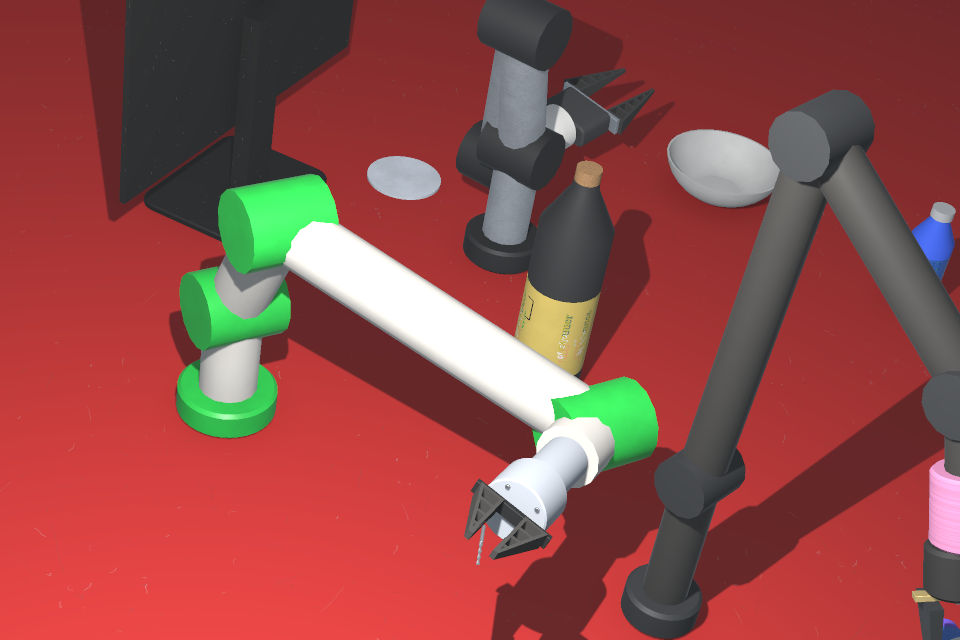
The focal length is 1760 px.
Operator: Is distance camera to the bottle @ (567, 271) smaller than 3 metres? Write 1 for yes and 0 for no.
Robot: 1
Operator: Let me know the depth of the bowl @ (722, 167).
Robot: Roughly 2.59 metres.
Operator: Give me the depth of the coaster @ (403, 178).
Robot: Somewhere near 2.45 metres.
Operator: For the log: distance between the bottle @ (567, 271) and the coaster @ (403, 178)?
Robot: Looks like 0.52 metres.
